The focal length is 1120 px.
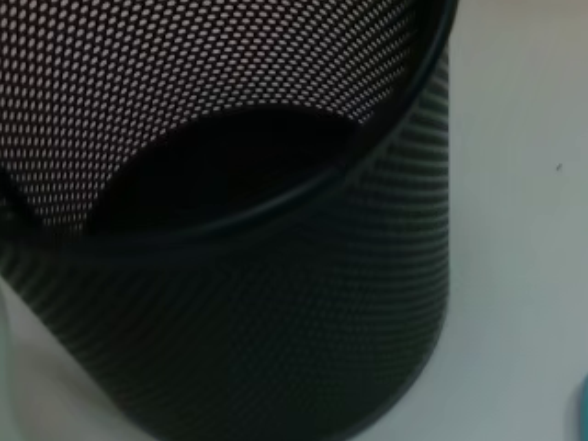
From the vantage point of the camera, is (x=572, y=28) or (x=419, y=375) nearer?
(x=419, y=375)

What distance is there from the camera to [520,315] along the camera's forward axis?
0.764 feet

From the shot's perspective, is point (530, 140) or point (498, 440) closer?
point (498, 440)

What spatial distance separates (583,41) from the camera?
10.27 inches

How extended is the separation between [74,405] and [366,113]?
8.8 cm

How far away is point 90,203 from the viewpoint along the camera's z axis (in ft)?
0.80

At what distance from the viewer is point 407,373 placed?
8.68 inches

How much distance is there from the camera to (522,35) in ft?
0.86

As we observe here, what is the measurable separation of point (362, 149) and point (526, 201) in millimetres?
113

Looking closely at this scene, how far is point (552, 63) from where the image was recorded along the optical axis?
259 millimetres

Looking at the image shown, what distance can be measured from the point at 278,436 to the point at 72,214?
0.07m

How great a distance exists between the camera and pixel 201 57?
236 mm

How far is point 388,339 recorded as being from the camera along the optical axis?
19.8cm

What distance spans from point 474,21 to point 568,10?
2.2 centimetres

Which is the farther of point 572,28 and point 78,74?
point 572,28

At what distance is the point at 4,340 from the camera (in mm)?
190

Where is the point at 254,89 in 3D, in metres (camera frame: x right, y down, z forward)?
(-0.009, -0.029, 0.248)

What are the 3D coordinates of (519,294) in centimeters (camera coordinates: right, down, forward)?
(4.8, 1.6, 23.5)

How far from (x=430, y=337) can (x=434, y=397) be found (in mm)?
13

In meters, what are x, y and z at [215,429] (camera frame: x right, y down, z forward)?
(-0.014, 0.038, 0.205)

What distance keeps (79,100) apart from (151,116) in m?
0.03
